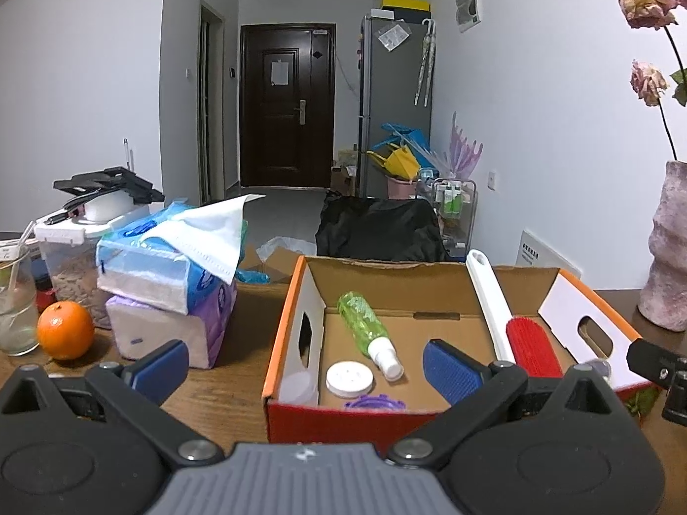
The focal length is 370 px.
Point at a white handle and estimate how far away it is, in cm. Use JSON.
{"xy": [493, 304], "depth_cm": 31.8}
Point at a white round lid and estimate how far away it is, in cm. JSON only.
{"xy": [351, 378], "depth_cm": 30.1}
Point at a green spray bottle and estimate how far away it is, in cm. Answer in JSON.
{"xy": [366, 325], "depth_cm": 34.9}
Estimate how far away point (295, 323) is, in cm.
29.2
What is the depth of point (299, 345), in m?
0.286
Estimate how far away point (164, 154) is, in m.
2.470
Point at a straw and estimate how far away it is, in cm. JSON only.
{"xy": [14, 275], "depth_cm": 28.6}
